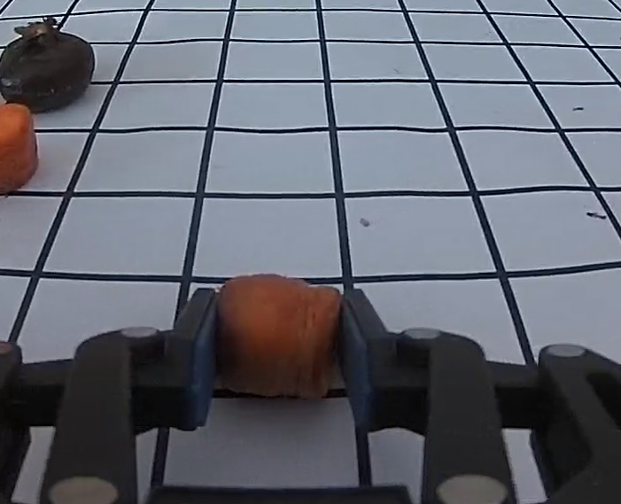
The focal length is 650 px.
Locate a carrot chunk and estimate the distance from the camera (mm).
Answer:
(279,332), 130 mm

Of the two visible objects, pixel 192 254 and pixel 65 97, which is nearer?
pixel 192 254

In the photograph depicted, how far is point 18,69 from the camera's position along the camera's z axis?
25.4cm

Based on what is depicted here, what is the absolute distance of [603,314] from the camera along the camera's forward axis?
0.617 ft

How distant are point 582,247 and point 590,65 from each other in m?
0.145

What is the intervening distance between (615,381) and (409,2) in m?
0.322

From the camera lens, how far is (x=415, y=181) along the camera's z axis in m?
0.237

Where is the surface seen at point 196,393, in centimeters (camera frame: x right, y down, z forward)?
(-1.7, 2.2, 9.8)

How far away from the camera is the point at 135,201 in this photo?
225mm

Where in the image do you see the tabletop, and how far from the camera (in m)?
(473,96), 0.281 m

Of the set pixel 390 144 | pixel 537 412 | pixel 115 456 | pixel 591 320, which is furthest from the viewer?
pixel 390 144

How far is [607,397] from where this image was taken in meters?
0.083

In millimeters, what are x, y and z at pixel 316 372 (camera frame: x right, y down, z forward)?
(1, 24, 131)

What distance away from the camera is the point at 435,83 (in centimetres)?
29.0

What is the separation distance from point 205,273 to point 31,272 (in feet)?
0.183

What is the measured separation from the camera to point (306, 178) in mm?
237

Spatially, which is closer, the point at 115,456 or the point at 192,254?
the point at 115,456

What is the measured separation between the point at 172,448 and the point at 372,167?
0.131 meters

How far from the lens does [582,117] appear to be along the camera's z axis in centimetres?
27.2
